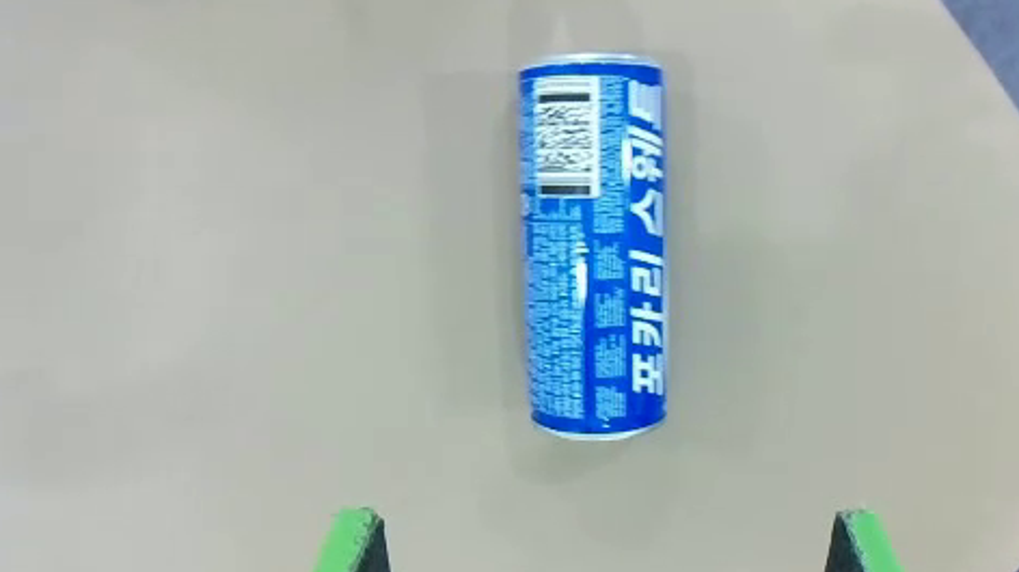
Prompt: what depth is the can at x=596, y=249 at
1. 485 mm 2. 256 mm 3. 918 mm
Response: 2

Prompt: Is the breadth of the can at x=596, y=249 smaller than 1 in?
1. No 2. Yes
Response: 1

